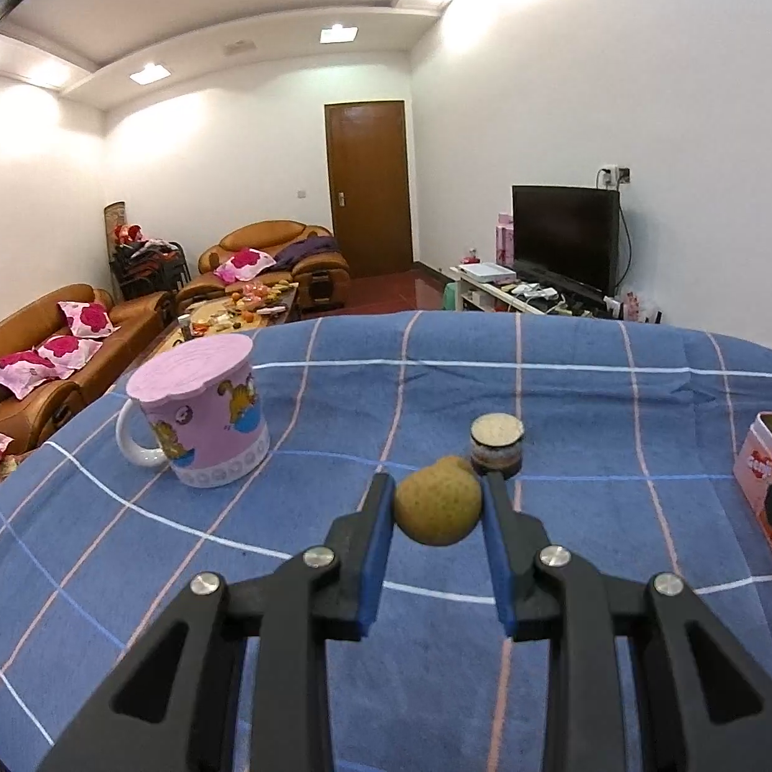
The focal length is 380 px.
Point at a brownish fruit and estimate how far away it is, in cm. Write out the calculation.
Pixel: (439, 501)
Edge pixels: (397, 524), (480, 487)
Size in pixels = √((480 - 397)² + (524 - 487)²) = 91 px
True size ≈ 2.7 cm
Distance from the camera = focal length × true size / size in pixels = 380 × 2.7 / 91 = 11.3 cm
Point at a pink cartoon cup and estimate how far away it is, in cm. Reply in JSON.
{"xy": [197, 397], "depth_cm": 20.0}
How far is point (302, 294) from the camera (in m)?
2.97
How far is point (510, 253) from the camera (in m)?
2.14
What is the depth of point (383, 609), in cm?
15.6
